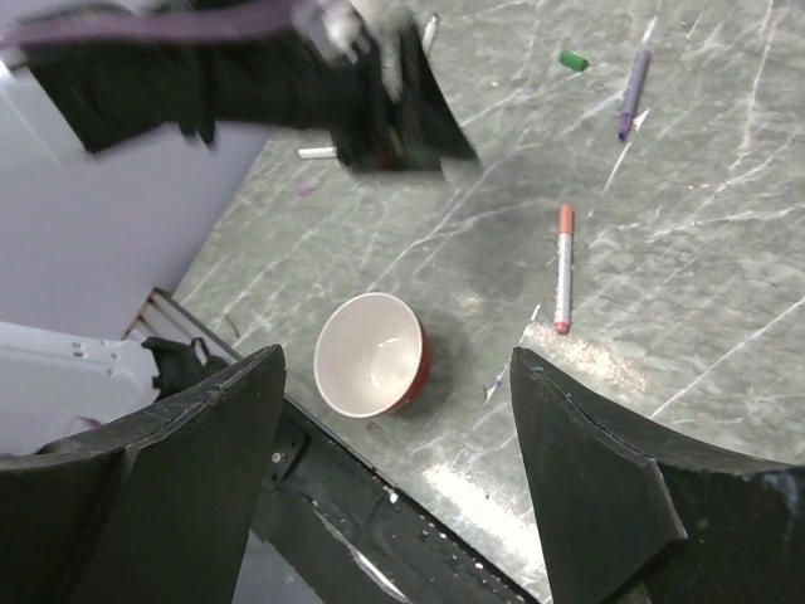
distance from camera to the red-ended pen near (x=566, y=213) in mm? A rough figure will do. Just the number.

464

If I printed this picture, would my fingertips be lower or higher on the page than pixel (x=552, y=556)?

higher

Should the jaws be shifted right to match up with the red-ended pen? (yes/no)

yes

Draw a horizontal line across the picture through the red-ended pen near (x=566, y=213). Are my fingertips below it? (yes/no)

yes

